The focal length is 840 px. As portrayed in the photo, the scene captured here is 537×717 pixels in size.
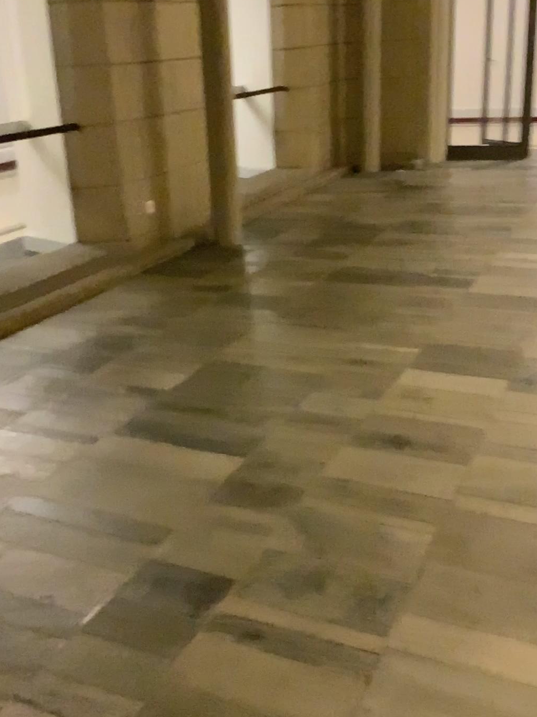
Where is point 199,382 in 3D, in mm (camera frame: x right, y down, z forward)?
(-309, 108, 3760)

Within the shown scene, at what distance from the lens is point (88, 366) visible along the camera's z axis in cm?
399

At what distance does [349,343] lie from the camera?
415 cm

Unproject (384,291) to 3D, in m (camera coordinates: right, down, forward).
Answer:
(0.67, -0.39, 4.91)

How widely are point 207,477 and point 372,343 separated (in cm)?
147

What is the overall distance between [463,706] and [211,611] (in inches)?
27.4

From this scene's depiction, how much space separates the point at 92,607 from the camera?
2296 mm

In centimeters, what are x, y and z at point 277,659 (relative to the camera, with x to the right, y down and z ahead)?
(2, 74, 209)

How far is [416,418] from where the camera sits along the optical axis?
3.35m

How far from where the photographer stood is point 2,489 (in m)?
2.91

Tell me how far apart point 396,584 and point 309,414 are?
45.2 inches

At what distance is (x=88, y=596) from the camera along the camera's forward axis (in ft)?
7.70

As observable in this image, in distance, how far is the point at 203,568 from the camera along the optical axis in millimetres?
2460

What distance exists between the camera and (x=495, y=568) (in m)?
2.41

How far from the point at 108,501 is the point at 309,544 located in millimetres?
719

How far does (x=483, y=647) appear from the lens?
210cm
